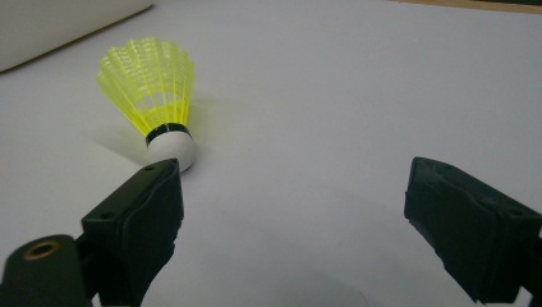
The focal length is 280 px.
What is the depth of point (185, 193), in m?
0.163
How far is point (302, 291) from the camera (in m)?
0.123
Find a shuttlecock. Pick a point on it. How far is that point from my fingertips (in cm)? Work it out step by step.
Where the fingertips would meet: pixel (292, 169), depth: about 11.2 cm
Shuttlecock: pixel (146, 73), depth: about 16.9 cm
Forward = object depth - fingertip depth = 16.9 - 11.2 = 5.7 cm
Right of the fingertips: about -8.5 cm
Down from the fingertips: about -5.5 cm
Straight-line distance = sqrt(forward^2 + right^2 + down^2) = sqrt(5.7^2 + (-8.5)^2 + (-5.5)^2) = 11.6 cm
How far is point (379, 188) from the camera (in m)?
0.158
